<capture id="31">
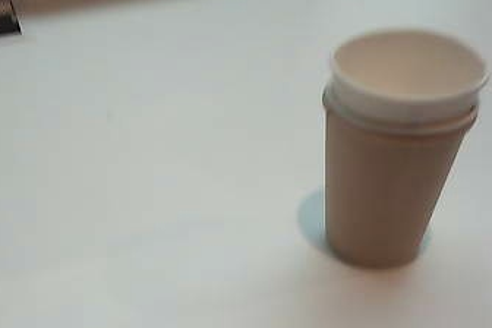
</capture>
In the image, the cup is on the right.
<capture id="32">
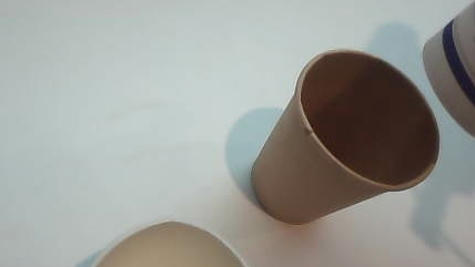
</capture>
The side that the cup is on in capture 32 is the right.
